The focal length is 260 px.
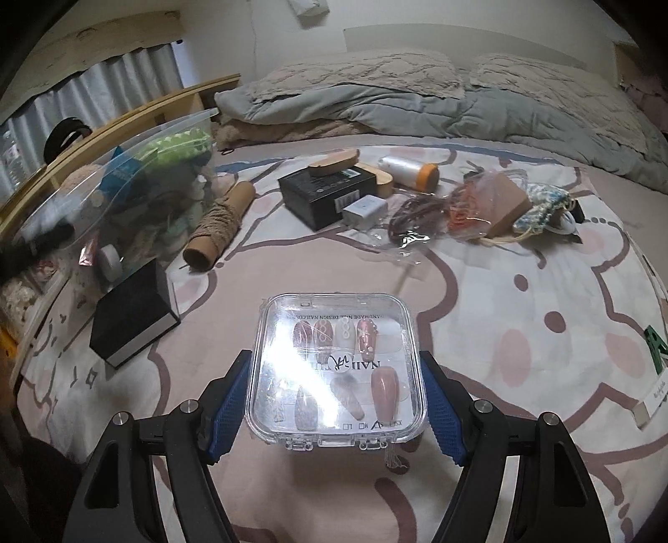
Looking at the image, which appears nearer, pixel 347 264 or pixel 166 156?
pixel 347 264

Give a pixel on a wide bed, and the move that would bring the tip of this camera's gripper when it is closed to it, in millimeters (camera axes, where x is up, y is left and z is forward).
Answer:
(521,292), offset (32, -167, 61)

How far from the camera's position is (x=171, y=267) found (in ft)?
1.087

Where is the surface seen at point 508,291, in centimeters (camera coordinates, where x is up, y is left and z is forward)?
(-0.3, -15.5, 19.4)

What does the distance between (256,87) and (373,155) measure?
2.033 ft

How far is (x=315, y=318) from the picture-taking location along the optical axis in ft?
0.413

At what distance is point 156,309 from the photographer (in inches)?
8.56

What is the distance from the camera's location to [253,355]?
11.1cm

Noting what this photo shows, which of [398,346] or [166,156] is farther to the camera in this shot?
[166,156]

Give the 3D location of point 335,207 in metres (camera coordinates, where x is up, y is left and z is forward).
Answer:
(0.096, 0.001, 0.298)

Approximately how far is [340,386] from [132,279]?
0.296 meters

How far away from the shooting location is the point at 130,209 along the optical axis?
10.18 inches

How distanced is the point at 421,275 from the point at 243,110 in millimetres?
788

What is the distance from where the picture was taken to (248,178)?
1.539ft

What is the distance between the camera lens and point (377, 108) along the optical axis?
0.564 meters

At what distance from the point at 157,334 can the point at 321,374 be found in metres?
0.224

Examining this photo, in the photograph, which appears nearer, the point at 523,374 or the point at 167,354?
the point at 523,374

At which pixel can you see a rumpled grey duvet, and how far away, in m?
[417, 109], 0.529 m

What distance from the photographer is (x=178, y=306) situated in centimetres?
26.2
